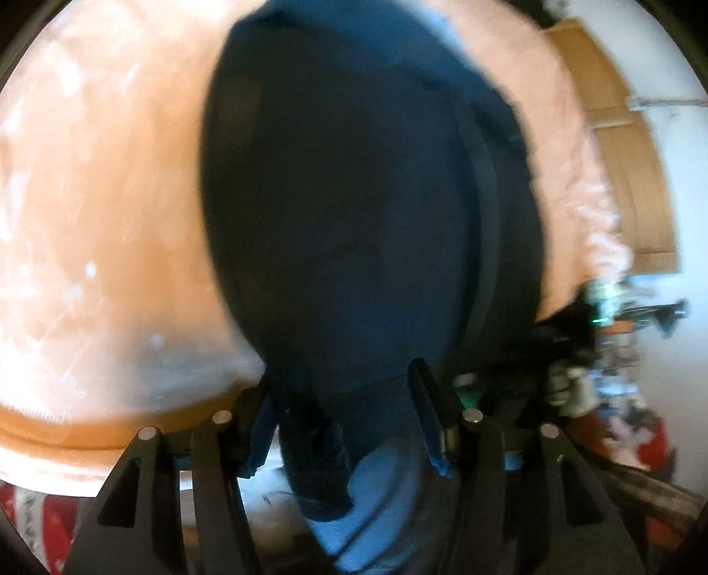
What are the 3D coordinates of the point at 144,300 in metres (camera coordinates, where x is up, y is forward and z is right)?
(-0.002, 0.116, -0.110)

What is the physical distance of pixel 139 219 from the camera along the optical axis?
0.114 metres

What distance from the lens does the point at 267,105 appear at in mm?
143

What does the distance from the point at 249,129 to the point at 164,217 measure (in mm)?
75

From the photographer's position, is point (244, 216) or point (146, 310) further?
point (244, 216)

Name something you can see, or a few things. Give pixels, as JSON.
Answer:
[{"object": "dark navy garment", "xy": [354, 199]}, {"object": "peach bed cover", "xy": [111, 221]}, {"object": "wooden panel", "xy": [629, 177]}]

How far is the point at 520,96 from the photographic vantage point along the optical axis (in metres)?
0.508

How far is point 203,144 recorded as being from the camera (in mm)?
130

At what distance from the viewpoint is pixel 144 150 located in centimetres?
11.1

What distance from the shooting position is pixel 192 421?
128 mm

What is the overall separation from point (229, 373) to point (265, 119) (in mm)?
159

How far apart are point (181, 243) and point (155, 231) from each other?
0.057 feet

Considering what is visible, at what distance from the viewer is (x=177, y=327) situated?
0.127 m

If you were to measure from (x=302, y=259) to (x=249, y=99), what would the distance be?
0.383 feet

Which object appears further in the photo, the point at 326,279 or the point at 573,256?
the point at 573,256

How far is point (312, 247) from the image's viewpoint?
164 mm

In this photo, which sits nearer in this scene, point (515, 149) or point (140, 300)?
point (140, 300)

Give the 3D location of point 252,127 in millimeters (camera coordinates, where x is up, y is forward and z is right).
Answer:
(107, 141, -62)
